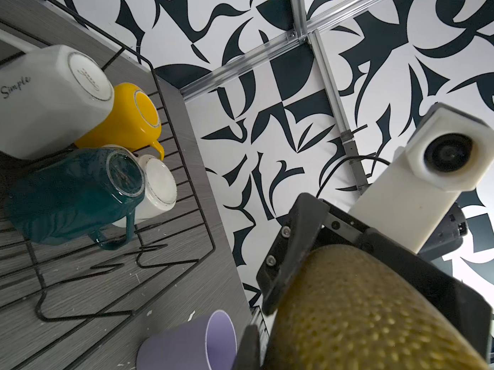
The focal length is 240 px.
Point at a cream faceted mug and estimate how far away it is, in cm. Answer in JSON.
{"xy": [32, 107], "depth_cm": 22.6}
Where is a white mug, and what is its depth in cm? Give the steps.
Location: (157, 184)
Opposite edges: (155, 216), (157, 158)
Size in the image = sqrt((157 - 155)^2 + (216 - 158)^2) = 58 px
Real size: about 8.4 cm
Distance from the camera = focal length * real size / size in the image = 240 * 8.4 / 58 = 34.8 cm
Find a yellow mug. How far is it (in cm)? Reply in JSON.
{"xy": [132, 117], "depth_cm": 31.8}
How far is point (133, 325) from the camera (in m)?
0.364
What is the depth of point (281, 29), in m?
0.708
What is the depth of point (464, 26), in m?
0.648
